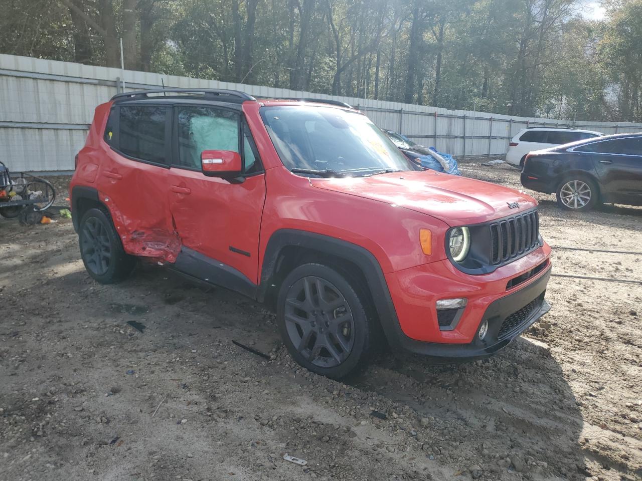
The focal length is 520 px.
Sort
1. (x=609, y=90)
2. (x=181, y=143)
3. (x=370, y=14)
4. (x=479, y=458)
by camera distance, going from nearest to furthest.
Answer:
(x=479, y=458) < (x=181, y=143) < (x=370, y=14) < (x=609, y=90)

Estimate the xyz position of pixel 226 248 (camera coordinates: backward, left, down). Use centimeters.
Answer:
(-393, 72, 6)

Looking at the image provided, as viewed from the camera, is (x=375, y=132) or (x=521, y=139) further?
(x=521, y=139)

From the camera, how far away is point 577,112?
44781 millimetres

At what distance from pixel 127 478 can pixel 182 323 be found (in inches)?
79.9

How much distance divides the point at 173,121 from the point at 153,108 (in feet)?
1.23

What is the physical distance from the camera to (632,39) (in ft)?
123

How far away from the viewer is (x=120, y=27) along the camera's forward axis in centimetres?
2459

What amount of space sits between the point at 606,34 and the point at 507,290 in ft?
145

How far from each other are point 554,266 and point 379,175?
347 cm

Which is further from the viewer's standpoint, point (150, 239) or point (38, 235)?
point (38, 235)

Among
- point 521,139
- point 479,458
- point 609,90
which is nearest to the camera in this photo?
point 479,458

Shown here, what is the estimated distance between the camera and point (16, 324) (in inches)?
173

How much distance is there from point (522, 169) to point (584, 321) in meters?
7.29

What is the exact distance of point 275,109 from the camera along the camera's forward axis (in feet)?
13.0

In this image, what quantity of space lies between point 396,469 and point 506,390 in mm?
1213

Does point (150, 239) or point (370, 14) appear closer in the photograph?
point (150, 239)

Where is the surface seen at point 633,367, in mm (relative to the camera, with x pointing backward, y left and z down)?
(-3781, -2291, 928)

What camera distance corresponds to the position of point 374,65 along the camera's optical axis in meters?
52.7

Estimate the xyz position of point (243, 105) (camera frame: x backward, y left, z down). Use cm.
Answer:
(-394, 59, -103)

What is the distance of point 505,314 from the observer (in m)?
3.11

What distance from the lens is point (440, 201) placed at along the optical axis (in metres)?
3.21

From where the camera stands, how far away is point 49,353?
3850 mm
